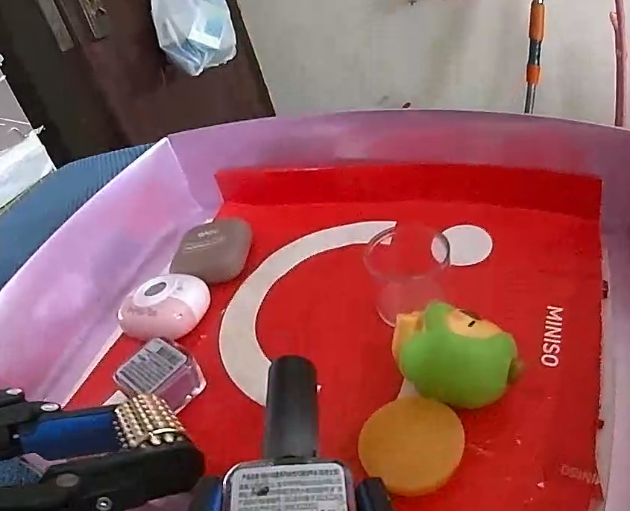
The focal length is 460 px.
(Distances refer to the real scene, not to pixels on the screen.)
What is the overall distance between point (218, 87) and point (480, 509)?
1212 millimetres

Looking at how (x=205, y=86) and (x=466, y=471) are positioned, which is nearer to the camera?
(x=466, y=471)

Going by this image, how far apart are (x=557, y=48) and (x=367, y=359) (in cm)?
117.3

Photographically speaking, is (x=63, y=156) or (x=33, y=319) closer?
(x=33, y=319)

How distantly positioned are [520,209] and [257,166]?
172 millimetres

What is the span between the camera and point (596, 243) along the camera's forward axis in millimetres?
215

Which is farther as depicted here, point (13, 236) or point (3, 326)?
point (13, 236)

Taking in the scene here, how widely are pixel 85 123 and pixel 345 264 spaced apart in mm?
715

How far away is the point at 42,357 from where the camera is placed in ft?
0.78

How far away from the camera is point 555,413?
152 millimetres

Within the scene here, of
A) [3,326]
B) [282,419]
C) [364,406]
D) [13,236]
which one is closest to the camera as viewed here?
[282,419]

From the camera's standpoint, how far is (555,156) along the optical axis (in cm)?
21.7

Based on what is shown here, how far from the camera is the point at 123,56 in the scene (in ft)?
2.51

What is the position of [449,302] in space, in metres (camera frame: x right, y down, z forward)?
(0.065, 0.020, 0.214)

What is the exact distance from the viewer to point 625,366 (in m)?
0.16

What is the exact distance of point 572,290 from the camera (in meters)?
0.20

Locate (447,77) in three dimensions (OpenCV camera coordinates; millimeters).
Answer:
(377, -531, 1221)

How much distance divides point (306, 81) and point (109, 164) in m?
1.01

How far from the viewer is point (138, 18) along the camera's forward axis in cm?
80.3

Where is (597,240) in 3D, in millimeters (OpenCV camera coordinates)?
(152, -18, 215)

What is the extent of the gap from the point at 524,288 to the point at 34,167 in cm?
83.5

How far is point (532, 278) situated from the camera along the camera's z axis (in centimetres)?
21.1

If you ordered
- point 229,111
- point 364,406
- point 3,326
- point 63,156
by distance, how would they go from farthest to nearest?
point 229,111, point 63,156, point 3,326, point 364,406
